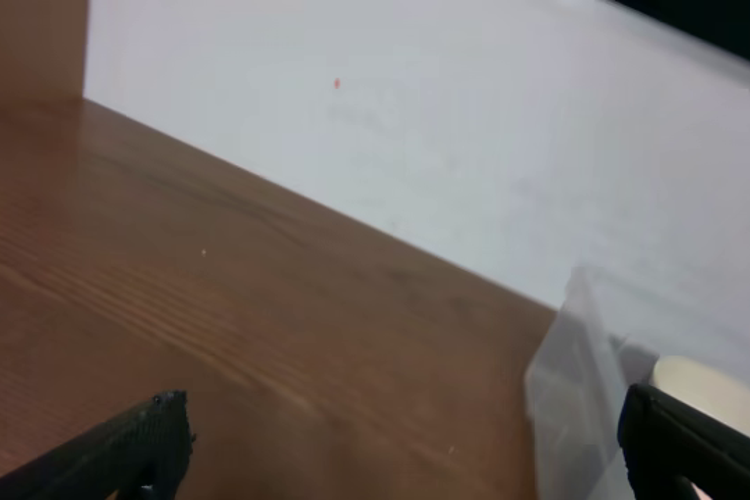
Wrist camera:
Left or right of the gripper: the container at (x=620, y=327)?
right

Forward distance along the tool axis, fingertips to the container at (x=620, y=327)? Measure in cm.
31.5

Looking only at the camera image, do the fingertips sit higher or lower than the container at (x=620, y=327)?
lower

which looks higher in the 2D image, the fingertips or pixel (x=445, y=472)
the fingertips

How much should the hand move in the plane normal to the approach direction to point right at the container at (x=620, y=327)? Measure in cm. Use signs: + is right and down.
(23.4, 20.5)

